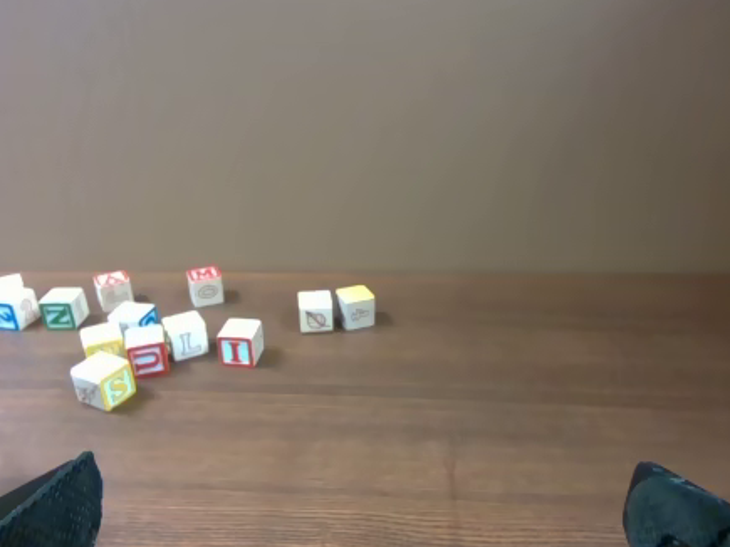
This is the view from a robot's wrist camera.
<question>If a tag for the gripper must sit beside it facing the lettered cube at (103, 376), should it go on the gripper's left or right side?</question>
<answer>left</answer>
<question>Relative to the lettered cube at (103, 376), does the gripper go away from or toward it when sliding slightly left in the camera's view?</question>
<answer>toward</answer>
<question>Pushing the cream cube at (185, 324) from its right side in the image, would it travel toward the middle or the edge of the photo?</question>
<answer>the edge</answer>
